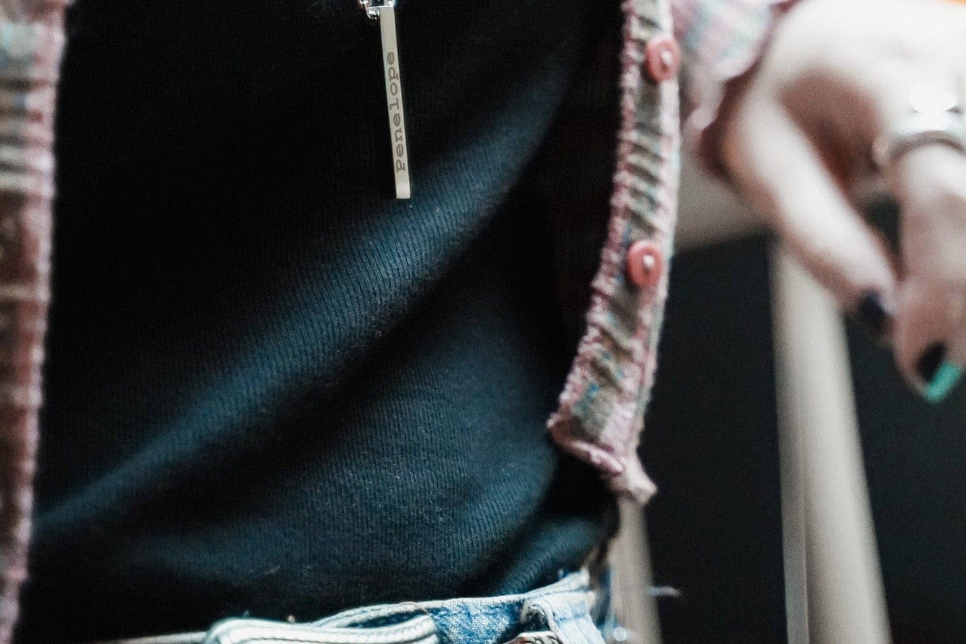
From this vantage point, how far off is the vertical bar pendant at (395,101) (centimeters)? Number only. 42.3
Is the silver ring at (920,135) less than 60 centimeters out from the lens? Yes
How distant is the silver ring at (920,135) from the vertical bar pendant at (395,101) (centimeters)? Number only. 11.1
